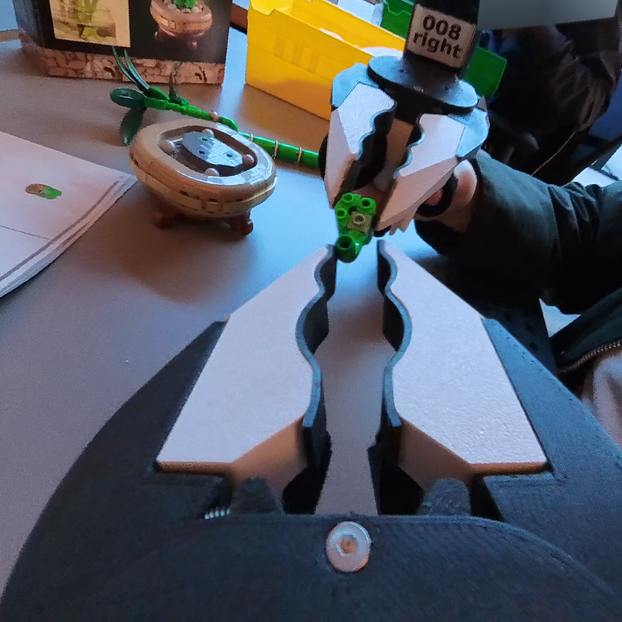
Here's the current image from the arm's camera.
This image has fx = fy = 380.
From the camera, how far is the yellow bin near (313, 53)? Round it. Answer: ~46 centimetres
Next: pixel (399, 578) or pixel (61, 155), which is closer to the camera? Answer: pixel (399, 578)
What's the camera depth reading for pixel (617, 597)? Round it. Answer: ~5 centimetres
